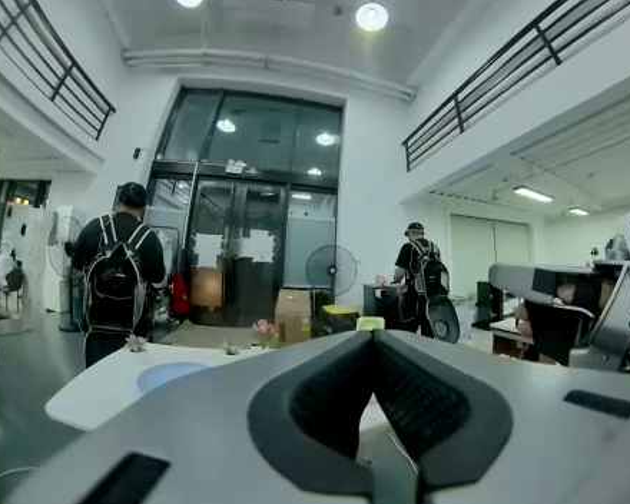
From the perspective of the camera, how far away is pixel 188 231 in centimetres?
400.4

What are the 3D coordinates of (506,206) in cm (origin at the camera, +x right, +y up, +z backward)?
(538.2, 119.2, -456.4)

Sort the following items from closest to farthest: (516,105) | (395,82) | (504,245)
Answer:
(516,105) < (395,82) < (504,245)

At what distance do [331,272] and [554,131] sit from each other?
3638 mm

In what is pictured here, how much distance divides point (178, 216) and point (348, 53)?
15.901 feet

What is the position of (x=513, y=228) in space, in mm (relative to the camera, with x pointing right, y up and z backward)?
(5893, 572, -4786)

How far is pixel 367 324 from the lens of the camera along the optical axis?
1.101 metres

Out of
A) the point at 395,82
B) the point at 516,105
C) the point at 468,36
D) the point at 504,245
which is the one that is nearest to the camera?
the point at 516,105

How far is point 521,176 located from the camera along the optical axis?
2.551 m

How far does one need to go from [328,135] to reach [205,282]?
3956 millimetres

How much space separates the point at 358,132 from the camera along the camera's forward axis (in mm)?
4238

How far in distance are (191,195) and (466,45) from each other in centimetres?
581.5

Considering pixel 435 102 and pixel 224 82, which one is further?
pixel 224 82

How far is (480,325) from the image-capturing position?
13.205 ft

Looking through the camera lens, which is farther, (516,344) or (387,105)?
(387,105)

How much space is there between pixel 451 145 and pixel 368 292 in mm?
2721

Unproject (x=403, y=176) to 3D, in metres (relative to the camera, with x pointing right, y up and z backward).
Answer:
(1.800, 1.576, -4.088)

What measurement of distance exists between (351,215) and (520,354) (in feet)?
11.430

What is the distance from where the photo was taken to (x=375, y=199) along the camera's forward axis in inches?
165.68

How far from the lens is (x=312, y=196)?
14.298 feet

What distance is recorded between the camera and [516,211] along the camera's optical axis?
4728 mm

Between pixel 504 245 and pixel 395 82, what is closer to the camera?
pixel 395 82

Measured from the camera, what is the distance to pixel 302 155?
174.19 inches
